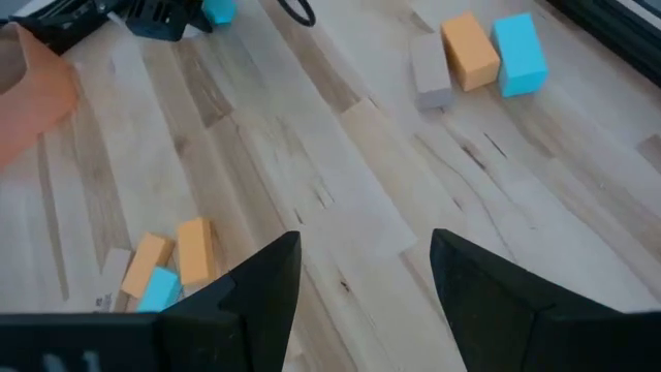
jaw alignment to the teal block at 524,70 = right by 14.4 cm, up by 5.0 cm
the orange block at 473,57 left-right relation to gripper = right
the tan block at 196,262 side relative to gripper (left/right) = left
remaining stroke from the jaw tips to the teal block at 524,70 = 19.2 cm
